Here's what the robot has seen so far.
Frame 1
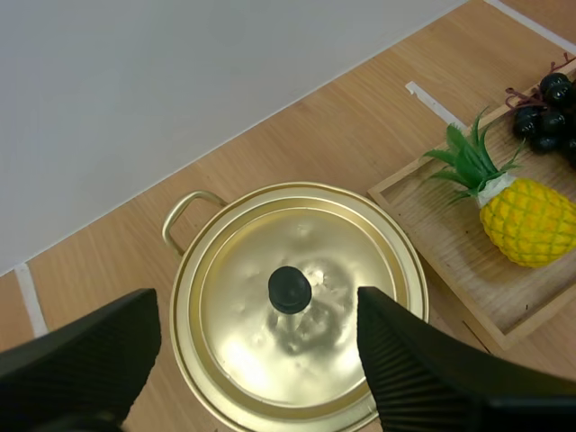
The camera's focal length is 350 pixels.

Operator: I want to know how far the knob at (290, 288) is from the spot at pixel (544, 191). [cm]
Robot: approx. 19.6 cm
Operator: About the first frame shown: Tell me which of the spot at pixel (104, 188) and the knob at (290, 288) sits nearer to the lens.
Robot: the knob at (290, 288)
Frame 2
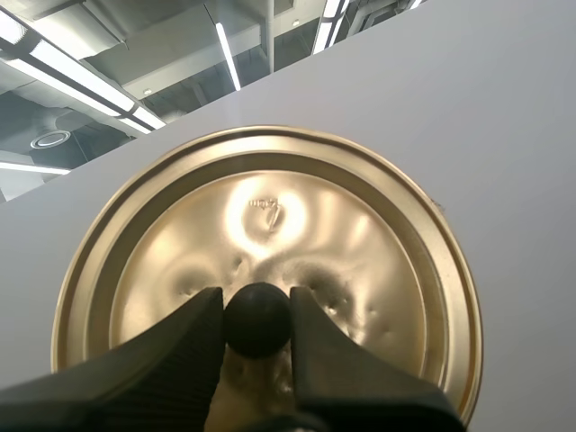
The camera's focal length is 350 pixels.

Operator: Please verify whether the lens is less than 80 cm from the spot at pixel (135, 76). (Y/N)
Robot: Y
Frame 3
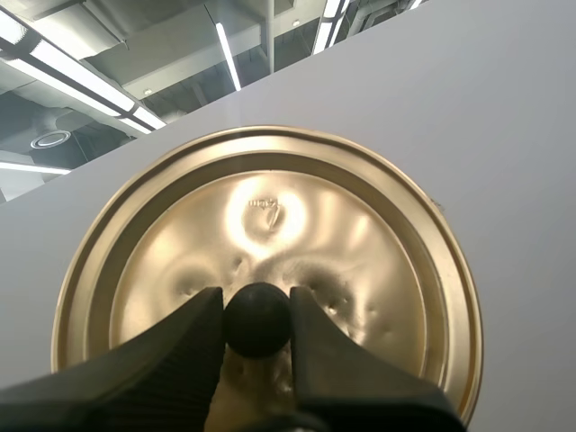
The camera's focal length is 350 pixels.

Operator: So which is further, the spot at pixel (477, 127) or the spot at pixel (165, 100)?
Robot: the spot at pixel (165, 100)
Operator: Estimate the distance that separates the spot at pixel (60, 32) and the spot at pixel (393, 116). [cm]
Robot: approx. 41.8 cm
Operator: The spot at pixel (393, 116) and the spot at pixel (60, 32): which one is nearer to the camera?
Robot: the spot at pixel (393, 116)
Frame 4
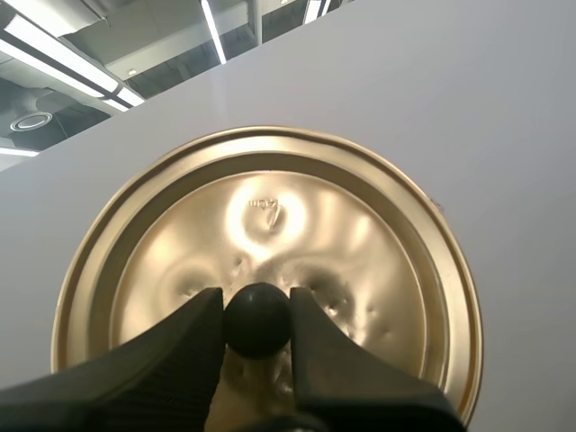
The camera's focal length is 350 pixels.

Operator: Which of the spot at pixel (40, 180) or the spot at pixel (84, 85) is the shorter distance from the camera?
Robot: the spot at pixel (40, 180)
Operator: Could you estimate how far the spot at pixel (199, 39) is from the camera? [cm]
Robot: approx. 43.5 cm
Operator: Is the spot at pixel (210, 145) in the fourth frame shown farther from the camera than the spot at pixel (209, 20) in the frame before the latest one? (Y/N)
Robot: N
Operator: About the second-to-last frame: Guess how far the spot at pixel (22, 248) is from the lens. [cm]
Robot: approx. 16.9 cm
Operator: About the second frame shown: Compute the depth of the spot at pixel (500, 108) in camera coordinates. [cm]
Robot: approx. 18.5 cm
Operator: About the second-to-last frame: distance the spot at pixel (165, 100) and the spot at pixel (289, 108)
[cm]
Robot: approx. 35.9 cm
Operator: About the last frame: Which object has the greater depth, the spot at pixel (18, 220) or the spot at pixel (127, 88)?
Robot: the spot at pixel (127, 88)
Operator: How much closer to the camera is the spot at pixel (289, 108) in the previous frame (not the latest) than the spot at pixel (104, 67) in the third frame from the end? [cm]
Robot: 24.5 cm
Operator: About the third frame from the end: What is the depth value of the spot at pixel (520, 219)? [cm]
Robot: approx. 17.1 cm
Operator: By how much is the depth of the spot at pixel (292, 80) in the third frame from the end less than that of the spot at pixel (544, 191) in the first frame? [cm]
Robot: 6.2 cm
